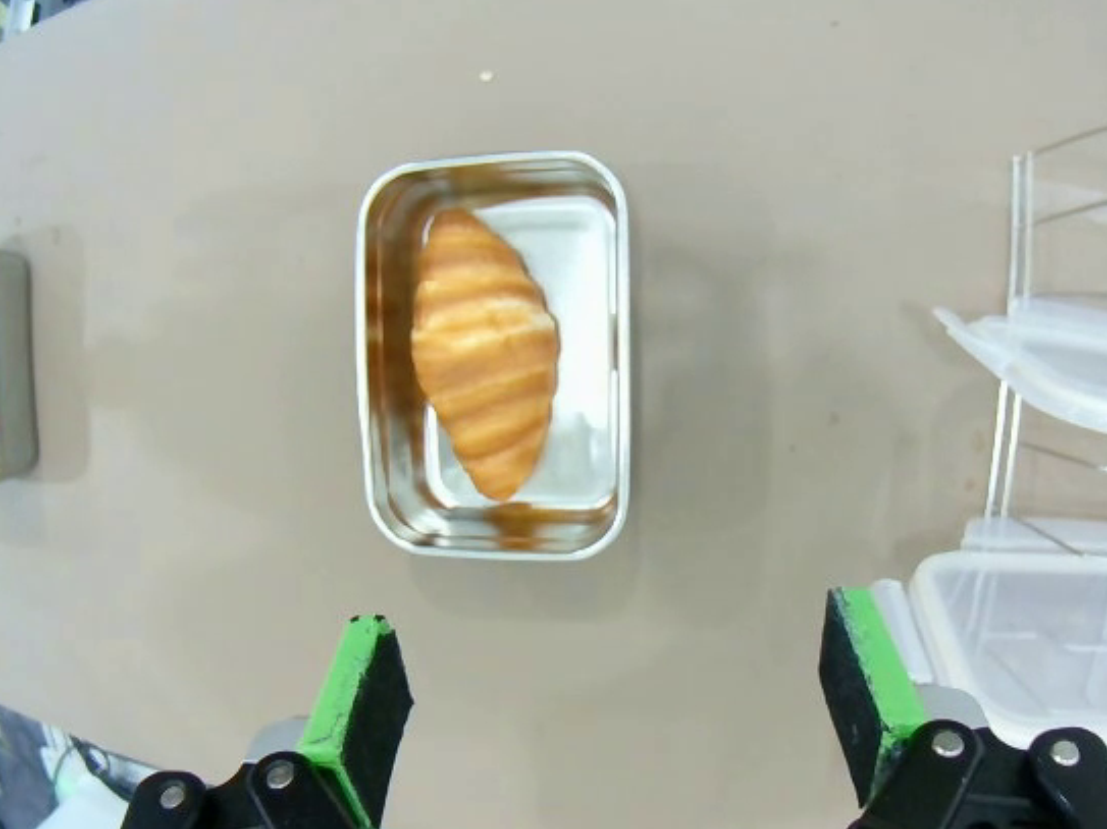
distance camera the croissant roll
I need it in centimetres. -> It's 33.6 centimetres away.
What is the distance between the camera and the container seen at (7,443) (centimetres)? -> I'd say 39.2 centimetres.
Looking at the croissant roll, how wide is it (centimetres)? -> 7.0 centimetres or so.
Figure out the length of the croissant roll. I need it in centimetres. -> Looks like 13.5 centimetres.
